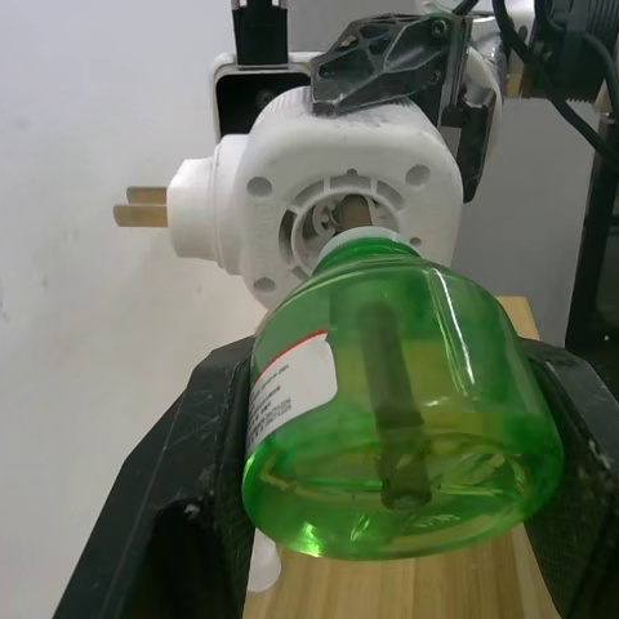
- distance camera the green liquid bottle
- 59 mm.
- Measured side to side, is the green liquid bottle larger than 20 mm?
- Yep.
